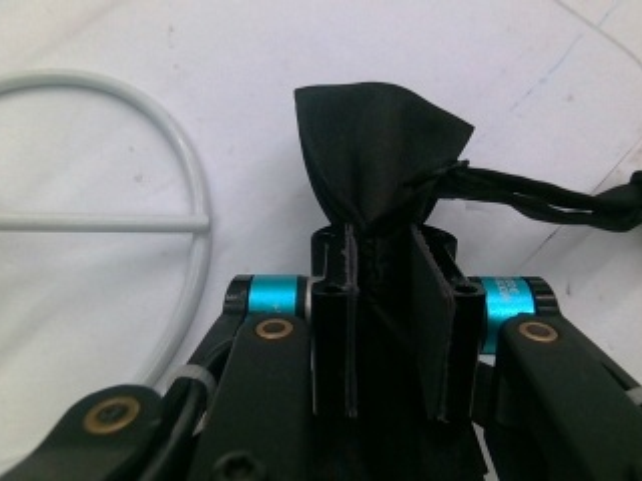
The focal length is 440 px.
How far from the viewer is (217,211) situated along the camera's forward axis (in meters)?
0.142

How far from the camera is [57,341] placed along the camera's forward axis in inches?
5.30

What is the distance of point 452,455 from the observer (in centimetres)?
7.7

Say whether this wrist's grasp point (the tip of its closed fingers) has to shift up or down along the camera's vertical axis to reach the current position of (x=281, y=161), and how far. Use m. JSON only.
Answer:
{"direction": "up", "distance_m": 0.034}

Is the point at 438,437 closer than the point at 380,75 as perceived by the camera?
Yes

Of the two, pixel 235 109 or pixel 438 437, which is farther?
pixel 235 109

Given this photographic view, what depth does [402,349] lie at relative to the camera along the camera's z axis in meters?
0.084

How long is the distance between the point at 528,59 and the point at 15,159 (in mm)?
184

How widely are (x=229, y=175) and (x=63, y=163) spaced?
6.1 cm

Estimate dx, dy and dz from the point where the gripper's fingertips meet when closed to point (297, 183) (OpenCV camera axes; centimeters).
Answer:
(-2.1, -2.6, 2.9)

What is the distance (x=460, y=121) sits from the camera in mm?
101

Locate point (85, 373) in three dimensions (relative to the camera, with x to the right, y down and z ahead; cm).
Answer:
(-7.0, 3.9, 13.1)

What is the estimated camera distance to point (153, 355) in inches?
5.01

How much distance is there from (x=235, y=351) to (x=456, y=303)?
0.118 feet

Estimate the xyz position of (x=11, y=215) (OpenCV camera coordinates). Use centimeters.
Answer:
(-10.3, -0.8, 14.8)

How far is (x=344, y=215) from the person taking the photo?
9.3cm

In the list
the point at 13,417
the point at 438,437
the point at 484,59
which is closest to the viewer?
the point at 438,437

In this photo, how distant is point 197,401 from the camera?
62 mm

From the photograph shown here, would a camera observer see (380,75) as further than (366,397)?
Yes

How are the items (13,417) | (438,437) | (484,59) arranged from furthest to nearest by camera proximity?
(484,59)
(13,417)
(438,437)

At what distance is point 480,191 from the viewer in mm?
90

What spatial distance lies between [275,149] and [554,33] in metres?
0.106

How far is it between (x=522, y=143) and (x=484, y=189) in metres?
0.061

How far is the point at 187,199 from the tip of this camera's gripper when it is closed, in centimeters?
6.9

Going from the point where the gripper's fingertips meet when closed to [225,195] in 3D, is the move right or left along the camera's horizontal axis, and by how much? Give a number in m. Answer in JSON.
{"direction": "left", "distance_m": 0.045}

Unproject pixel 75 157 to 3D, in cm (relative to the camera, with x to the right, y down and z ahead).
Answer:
(-8.6, -2.9, 15.5)

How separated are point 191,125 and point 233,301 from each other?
0.092 metres
